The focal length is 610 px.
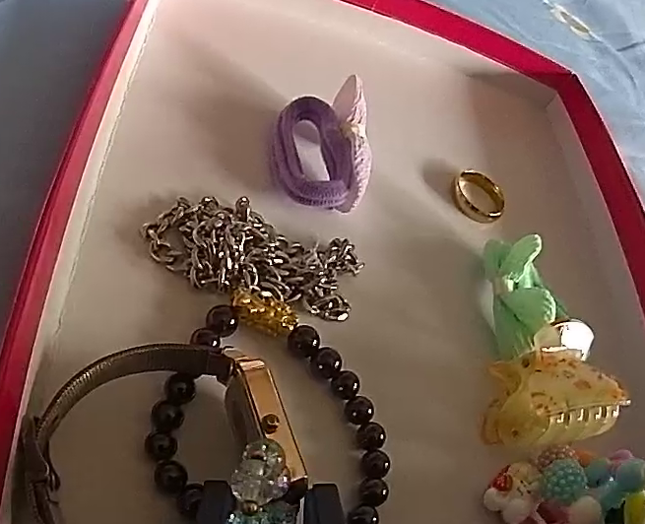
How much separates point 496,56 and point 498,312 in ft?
0.505

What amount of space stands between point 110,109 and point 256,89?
0.063 metres

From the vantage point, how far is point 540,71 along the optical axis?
0.290m

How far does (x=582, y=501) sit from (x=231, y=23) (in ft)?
0.728

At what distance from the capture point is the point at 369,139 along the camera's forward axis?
0.761 ft

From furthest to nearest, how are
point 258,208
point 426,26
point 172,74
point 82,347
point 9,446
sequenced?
point 426,26 → point 172,74 → point 258,208 → point 82,347 → point 9,446

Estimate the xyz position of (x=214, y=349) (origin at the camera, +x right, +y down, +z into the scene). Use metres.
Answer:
(-0.026, 0.020, 0.141)

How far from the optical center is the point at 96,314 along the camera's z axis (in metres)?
0.145

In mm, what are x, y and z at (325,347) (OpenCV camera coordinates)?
(1, 23, 161)

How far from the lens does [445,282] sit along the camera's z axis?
0.658 feet

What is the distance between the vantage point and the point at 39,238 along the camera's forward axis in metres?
0.122

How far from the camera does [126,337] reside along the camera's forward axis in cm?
14.4

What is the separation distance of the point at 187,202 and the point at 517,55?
0.197 metres

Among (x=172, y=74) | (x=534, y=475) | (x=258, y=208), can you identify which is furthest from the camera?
(x=172, y=74)

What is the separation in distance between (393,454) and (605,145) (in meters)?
0.193

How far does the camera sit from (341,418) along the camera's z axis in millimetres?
154

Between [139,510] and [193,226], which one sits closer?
[139,510]

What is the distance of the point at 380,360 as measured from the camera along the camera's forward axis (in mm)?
171

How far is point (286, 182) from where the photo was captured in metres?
0.193

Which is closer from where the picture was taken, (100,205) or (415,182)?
(100,205)

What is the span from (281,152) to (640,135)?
0.239 meters

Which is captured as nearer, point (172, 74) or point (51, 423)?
point (51, 423)

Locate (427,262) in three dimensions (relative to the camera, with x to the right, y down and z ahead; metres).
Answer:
(0.035, 0.000, 0.203)
